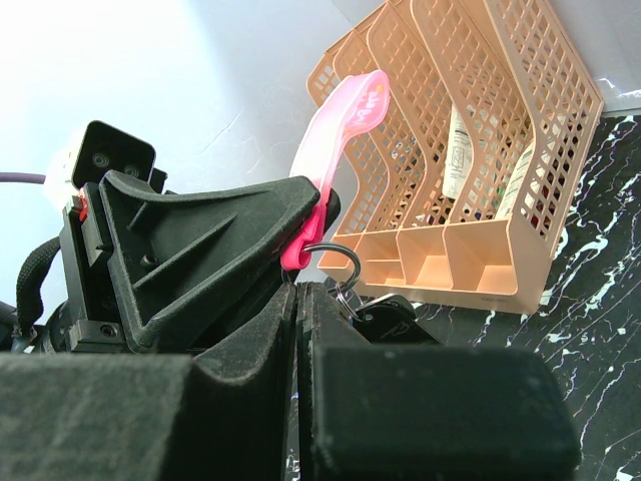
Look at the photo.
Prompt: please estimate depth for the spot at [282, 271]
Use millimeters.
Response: Approx. 144 millimeters

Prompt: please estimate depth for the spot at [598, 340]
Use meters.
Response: Approx. 0.353 meters

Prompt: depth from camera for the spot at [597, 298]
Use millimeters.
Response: Approx. 376 millimeters

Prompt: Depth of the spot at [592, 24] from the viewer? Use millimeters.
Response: Approx. 445 millimeters

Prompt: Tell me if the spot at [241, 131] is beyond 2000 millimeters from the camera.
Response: Nope

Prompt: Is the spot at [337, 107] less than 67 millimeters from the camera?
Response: Nope

